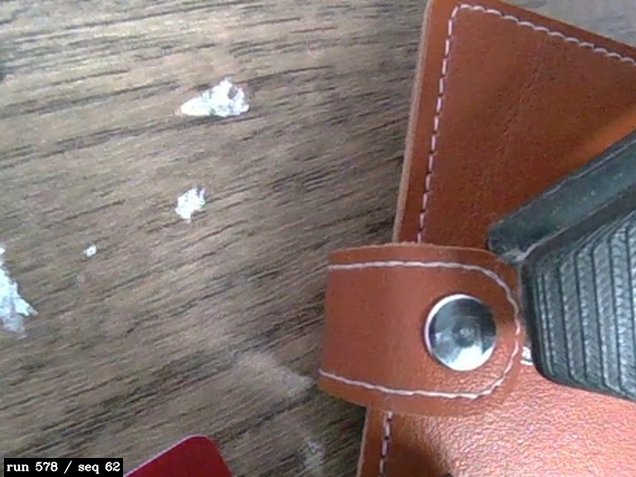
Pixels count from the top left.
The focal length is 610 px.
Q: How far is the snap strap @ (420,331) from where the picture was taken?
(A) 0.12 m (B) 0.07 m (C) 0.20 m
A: (B)
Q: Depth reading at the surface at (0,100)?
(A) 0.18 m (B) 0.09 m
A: (B)
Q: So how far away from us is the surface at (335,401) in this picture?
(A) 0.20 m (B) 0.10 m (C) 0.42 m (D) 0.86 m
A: (B)
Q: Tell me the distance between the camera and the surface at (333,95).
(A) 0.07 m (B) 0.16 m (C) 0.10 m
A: (C)
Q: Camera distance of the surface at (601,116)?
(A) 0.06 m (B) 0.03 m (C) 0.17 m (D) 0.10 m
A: (D)
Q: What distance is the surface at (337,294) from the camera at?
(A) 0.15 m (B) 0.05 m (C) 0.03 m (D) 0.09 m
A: (D)
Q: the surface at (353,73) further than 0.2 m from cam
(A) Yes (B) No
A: (B)
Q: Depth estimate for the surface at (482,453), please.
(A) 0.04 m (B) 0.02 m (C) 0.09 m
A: (C)
